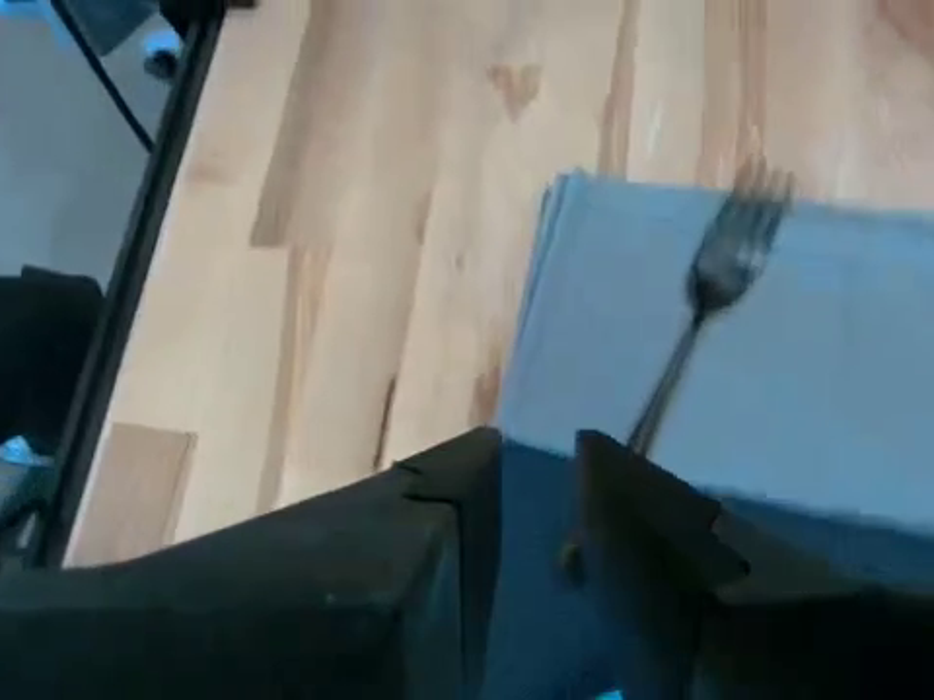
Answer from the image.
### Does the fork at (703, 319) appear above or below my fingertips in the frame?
above

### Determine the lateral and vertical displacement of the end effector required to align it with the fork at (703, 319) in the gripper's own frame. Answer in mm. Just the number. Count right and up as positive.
[76, -20]

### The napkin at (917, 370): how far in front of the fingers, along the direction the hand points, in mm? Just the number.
116

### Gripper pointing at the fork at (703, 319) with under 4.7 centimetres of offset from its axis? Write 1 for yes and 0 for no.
0

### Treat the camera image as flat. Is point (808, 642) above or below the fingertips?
below

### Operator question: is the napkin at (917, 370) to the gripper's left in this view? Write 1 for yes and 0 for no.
0

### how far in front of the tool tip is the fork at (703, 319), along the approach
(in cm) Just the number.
14.3

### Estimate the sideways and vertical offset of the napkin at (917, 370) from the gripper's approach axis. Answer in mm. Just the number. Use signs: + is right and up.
[147, -31]

